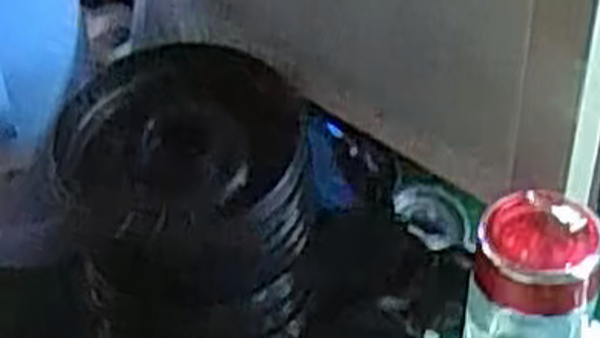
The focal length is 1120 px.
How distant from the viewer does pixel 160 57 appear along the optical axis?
684 millimetres

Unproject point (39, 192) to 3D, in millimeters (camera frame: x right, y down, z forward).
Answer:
(-167, 16, 735)

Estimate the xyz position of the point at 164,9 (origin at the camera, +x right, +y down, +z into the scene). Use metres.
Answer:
(-0.085, -0.100, 0.727)

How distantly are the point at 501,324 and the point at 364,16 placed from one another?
0.388m

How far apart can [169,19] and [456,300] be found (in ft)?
0.858

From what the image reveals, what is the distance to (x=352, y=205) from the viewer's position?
2.659 ft

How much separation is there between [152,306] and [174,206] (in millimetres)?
78

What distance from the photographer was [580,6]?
0.754 metres

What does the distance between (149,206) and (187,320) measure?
8.2 cm

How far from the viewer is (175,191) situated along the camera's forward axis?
0.631 metres

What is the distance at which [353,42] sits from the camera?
0.954 meters

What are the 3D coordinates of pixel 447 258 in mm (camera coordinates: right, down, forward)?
(102, 62, 768)

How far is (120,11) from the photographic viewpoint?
1.025 metres

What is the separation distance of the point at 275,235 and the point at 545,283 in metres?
0.161

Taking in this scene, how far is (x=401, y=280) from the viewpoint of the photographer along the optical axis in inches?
29.06

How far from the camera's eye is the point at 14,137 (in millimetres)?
706

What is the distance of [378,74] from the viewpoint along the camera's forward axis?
986mm

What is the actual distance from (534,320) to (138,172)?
9.21 inches
